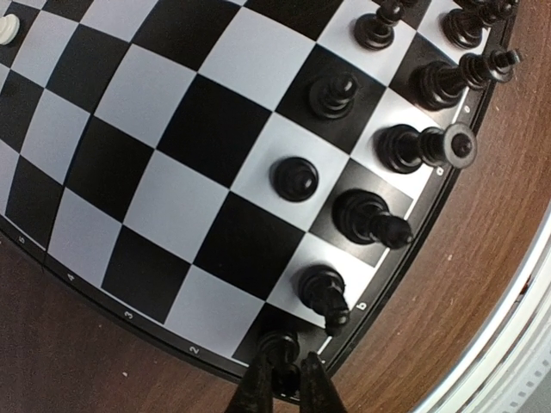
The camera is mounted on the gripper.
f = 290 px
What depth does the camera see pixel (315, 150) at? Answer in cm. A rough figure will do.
10 cm.
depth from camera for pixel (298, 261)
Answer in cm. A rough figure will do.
11 cm.
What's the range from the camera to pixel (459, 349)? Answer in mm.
141 mm.
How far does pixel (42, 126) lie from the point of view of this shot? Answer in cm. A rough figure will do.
9 cm.
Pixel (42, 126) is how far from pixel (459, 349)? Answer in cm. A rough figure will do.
25 cm.
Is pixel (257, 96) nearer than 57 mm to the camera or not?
No.
